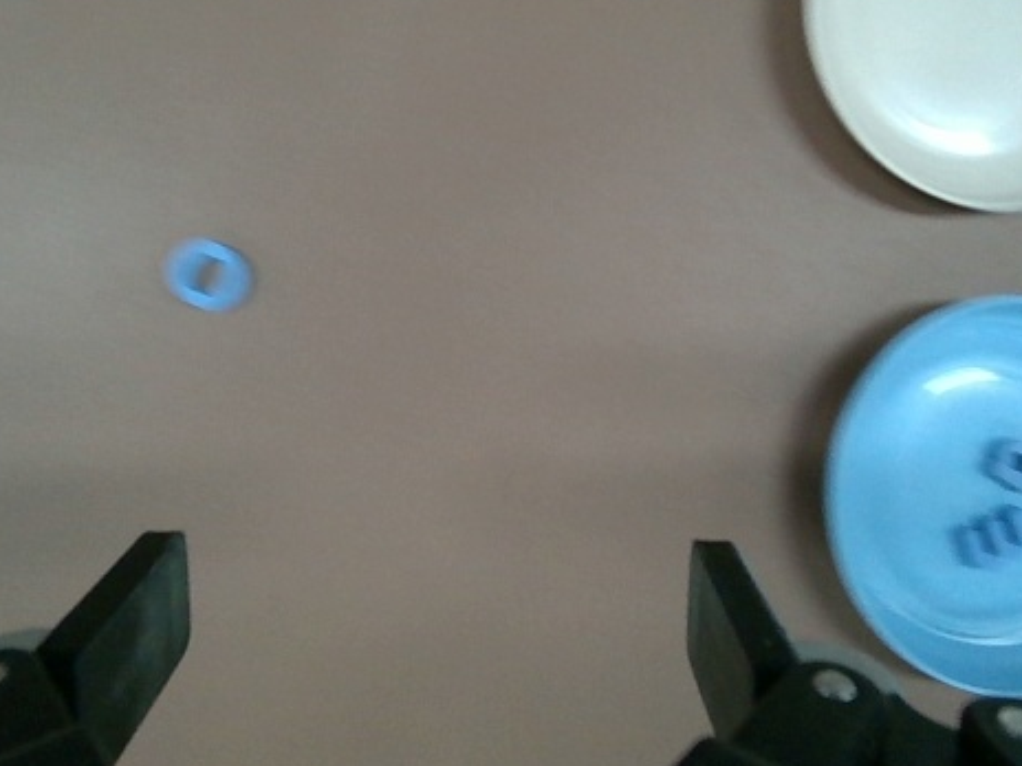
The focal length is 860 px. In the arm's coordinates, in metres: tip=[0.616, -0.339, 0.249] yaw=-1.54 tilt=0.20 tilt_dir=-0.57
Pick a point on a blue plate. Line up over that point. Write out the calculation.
Blue plate: pixel (1007, 480)
Going straight down, the gripper lands at: (416, 426)
Error right in the picture ≈ 0.301 m
Error up in the picture ≈ -0.037 m
Picture right, in the arm's axes = (cos(yaw), sin(yaw)) = (cos(-1.54), sin(-1.54)) = (0.031, -1.000)
Picture up, in the arm's axes = (-sin(yaw), cos(yaw)) = (1.000, 0.031)
Move = error right × picture right + error up × picture up = 0.301 × (0.031, -1.000) + (-0.037) × (1.000, 0.031) = (-0.028, -0.302) m
Goal = tip + move = (0.616, -0.339) + (-0.028, -0.302) = (0.588, -0.641) m
Distance to move = √((-0.028)² + (-0.302)²) = 0.303 m
Lined up before the move (within 0.02 m)? 0.303 ≥ 0.02, so no
